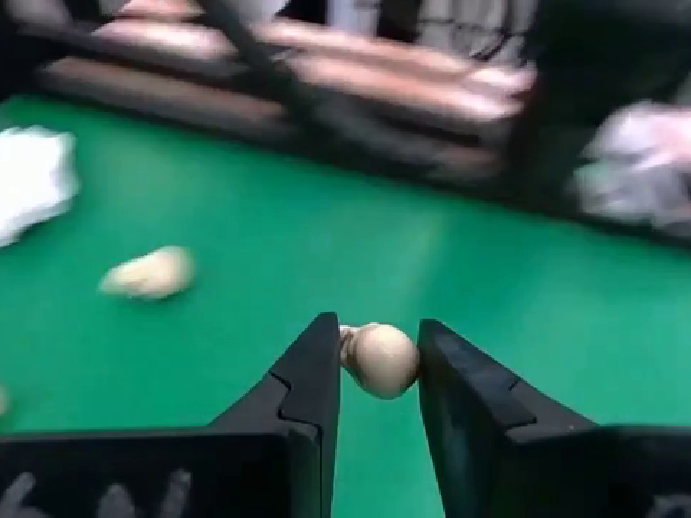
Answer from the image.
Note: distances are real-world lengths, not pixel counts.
how far is it the point at (x=3, y=276) to the point at (x=668, y=478)
27.6 cm
Between the point at (x=85, y=49) and the point at (x=474, y=78), which is further from where the shot was taken?
the point at (x=474, y=78)
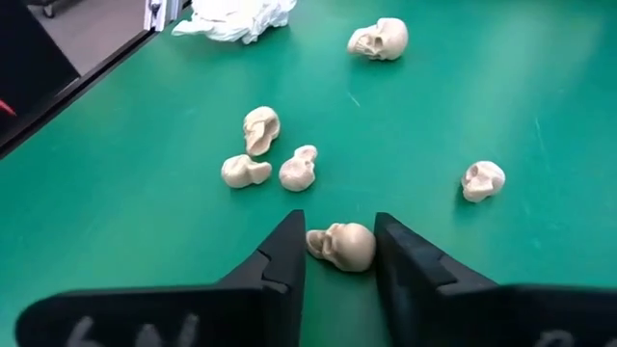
how far is it the point at (x=384, y=119) to the point at (x=500, y=15)
10.3 cm
Between the point at (x=500, y=15) and the point at (x=380, y=40), which is further from where the shot was taken?
the point at (x=500, y=15)
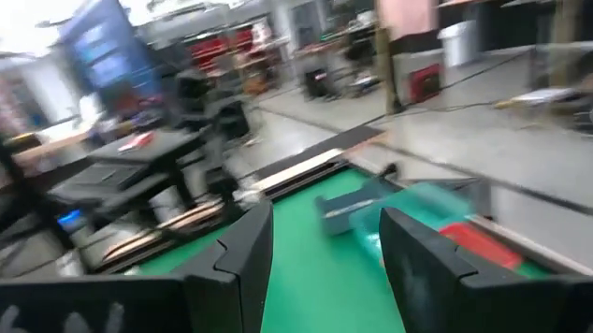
how far is it the point at (x=243, y=199) to the point at (x=314, y=61)
431.6 cm
Between the point at (x=419, y=56) and the point at (x=406, y=312), which is further from where the shot was taken?
the point at (x=419, y=56)
